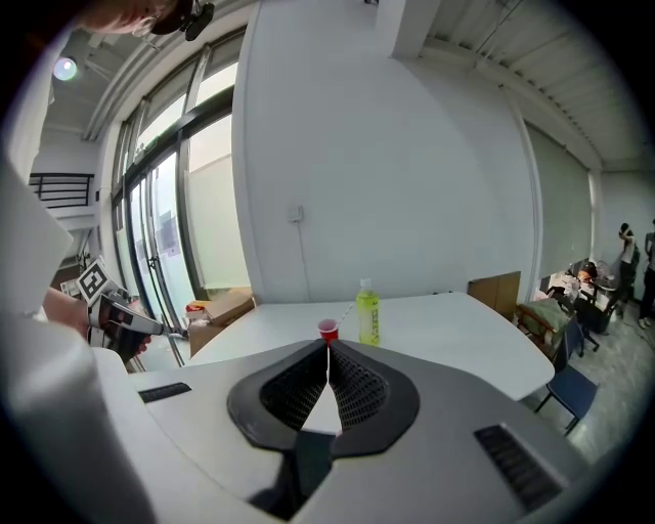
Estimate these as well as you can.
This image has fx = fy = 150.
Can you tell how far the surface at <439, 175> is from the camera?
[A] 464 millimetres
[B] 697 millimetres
[B] 697 millimetres
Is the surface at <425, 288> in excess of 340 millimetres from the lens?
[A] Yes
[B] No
[A] Yes
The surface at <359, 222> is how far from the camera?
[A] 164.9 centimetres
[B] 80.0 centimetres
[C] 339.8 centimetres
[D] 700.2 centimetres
[B] 80.0 centimetres
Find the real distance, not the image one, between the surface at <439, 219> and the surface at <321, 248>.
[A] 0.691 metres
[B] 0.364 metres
[A] 0.691 metres
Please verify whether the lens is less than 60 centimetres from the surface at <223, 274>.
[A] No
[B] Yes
[A] No
